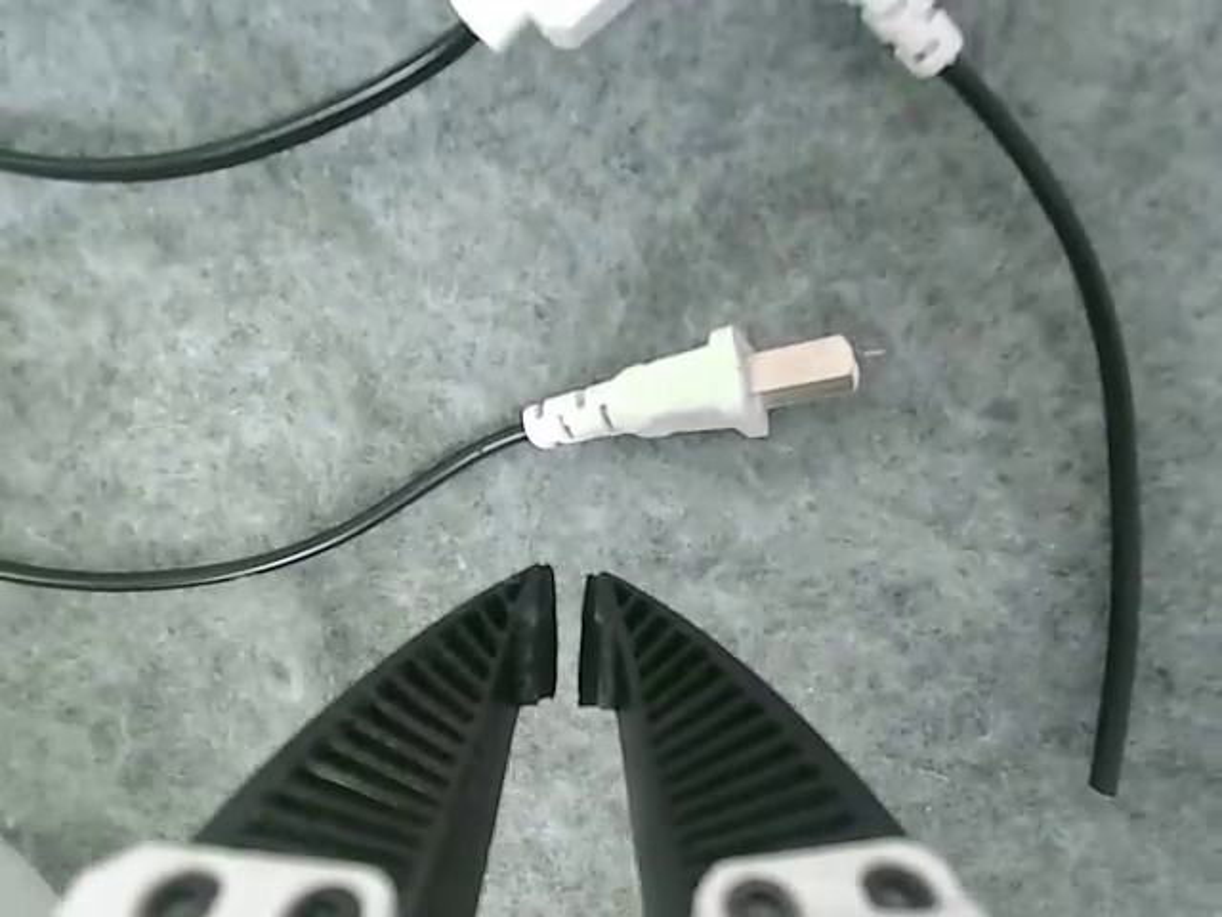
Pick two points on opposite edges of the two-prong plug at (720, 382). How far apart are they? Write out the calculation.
Actual size ~ 4.6 cm
Opposite edges: (577, 389), (858, 376)
Apparent size = sqrt((858 - 577)**2 + (389 - 376)**2) = 281 px
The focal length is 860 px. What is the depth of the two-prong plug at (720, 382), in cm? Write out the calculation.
Depth = focal length * actual size / apparent size = 860 * 4.6 / 281 = 14.1 cm
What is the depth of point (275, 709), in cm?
16.4
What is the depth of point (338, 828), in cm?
8.0
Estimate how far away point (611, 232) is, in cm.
14.5
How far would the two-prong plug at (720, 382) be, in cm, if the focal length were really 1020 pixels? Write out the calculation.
Depth = focal length * actual size / apparent size = 1020 * 4.6 / 281 = 16.7 cm
